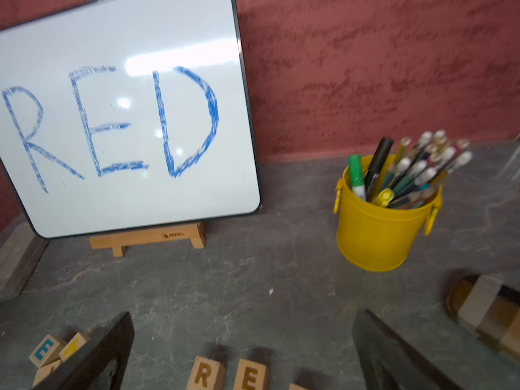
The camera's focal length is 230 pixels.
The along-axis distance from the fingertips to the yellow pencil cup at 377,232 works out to 15.5 cm.
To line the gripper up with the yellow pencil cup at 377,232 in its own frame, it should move 15.6 cm to the right and 6.1 cm down.
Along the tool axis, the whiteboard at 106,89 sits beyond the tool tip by 28.2 cm.
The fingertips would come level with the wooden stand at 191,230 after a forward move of 22.8 cm.
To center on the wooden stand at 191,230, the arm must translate left.
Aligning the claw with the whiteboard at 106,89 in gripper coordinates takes 19.0 cm to the left and 7.3 cm up.
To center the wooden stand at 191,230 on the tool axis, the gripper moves 7.7 cm to the left and 11.0 cm down.
